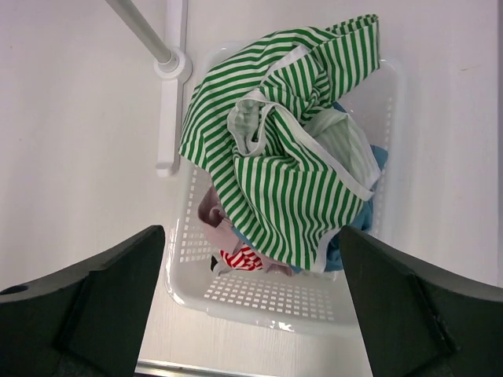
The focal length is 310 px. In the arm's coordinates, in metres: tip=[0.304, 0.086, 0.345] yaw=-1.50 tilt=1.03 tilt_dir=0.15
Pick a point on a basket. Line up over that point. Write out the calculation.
Basket: pixel (302, 304)
Spot straight below the gripper: (274, 235)
Gap right in the image ≈ 0.030 m
Gap up in the image ≈ -0.088 m
Image right, in the arm's axes = (cos(yaw), sin(yaw)) = (cos(-1.50), sin(-1.50)) = (0.071, -0.997)
Image up, in the arm's axes = (-sin(yaw), cos(yaw)) = (0.997, 0.071)
Move = gap right × image right + gap up × image up = 0.030 × (0.071, -0.997) + (-0.088) × (0.997, 0.071) = (-0.086, -0.036) m
Target = tip + move = (0.304, 0.086) + (-0.086, -0.036) = (0.218, 0.050) m
Distance to move = √((-0.086)² + (-0.036)²) = 0.093 m
Already lined up (within 0.02 m)? 0.093 ≥ 0.02, so no
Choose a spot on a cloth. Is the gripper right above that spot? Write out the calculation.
Cloth: pixel (273, 174)
Spot straight below the gripper: (274, 235)
Gap right in the image ≈ 0.001 m
Gap up in the image ≈ 0.061 m
Image right, in the arm's axes = (cos(yaw), sin(yaw)) = (cos(-1.50), sin(-1.50)) = (0.071, -0.997)
Image up, in the arm's axes = (-sin(yaw), cos(yaw)) = (0.997, 0.071)
Move = gap right × image right + gap up × image up = 0.001 × (0.071, -0.997) + 0.061 × (0.997, 0.071) = (0.061, 0.003) m
Target = tip + move = (0.304, 0.086) + (0.061, 0.003) = (0.365, 0.089) m
Distance to move = √(0.061² + 0.003²) = 0.061 m
Lined up (within 0.02 m)? 0.061 ≥ 0.02, so no
